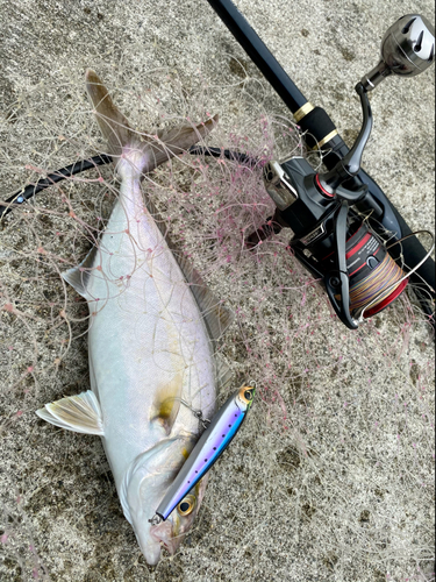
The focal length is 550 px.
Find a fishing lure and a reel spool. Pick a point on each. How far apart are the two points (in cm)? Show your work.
Fishing lure: at (206, 453), depth ≈ 37.6 cm
Reel spool: at (369, 274), depth ≈ 41.9 cm
Offset in the image plane ≈ 17.5 cm
Depth offset = 41.9 - 37.6 = 4.3 cm
Total distance = √(offset in the image plane² + depth offset²) = √(17.5² + 4.3²) = 18.0 cm
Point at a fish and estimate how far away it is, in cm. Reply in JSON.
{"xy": [144, 335], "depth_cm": 39.6}
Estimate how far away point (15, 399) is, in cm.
39.8
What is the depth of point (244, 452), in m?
0.452
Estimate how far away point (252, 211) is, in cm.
45.4
